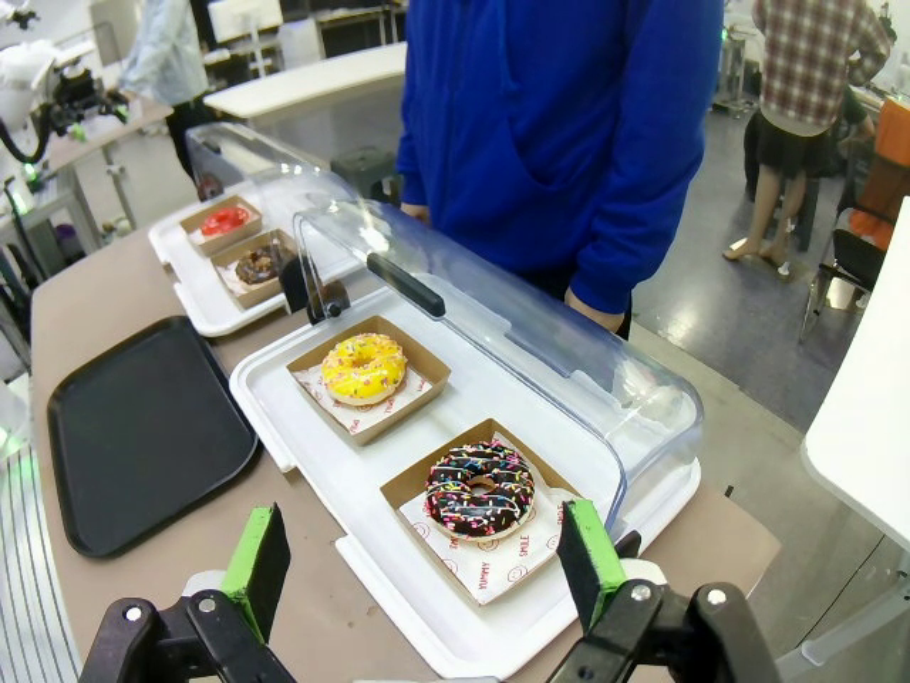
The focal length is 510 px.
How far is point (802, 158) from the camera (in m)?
1.657
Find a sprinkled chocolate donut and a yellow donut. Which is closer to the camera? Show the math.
Sprinkled chocolate donut: pixel (491, 466), depth: about 44.2 cm
Yellow donut: pixel (364, 366), depth: about 55.3 cm
Compare the depths: 44.2 < 55.3
Closer to the camera: sprinkled chocolate donut
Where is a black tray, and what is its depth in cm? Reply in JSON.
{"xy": [150, 430], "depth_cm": 54.2}
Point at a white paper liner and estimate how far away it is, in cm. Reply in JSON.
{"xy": [488, 568], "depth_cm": 40.4}
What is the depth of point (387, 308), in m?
0.673
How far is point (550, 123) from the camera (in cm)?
48.5
